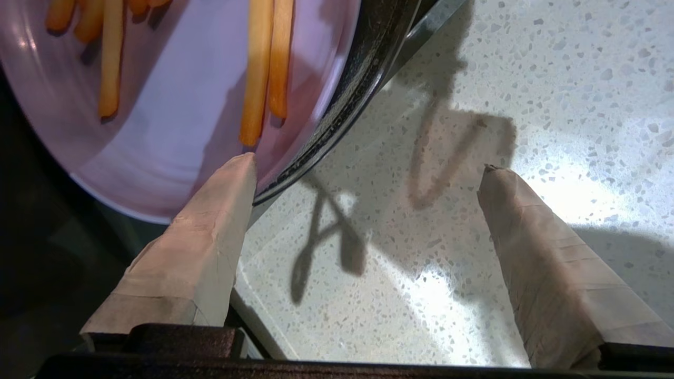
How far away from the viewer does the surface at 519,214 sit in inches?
Approximately 3.8in
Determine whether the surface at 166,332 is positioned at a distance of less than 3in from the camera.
Yes
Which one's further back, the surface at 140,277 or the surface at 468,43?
The surface at 468,43
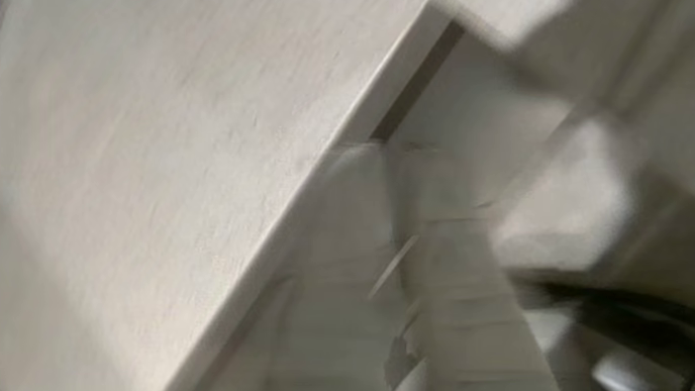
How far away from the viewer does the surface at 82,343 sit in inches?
Approximately 15.5in
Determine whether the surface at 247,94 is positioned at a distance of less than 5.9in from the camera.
No
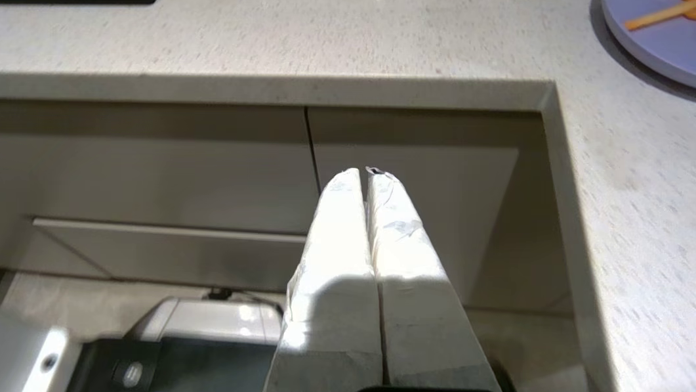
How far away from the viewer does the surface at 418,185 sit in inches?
Approximately 21.5in
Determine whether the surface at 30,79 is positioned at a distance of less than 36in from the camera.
Yes
